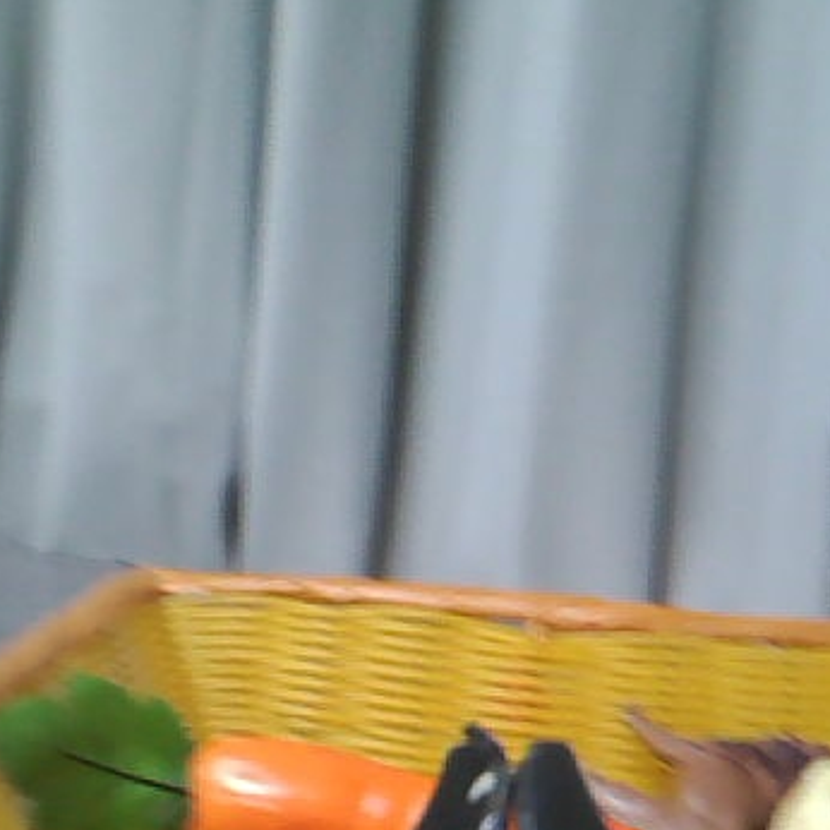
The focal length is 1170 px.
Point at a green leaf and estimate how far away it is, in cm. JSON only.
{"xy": [97, 756], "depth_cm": 33.2}
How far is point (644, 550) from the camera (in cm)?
65.6
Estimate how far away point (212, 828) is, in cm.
33.1
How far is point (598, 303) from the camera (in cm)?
62.2
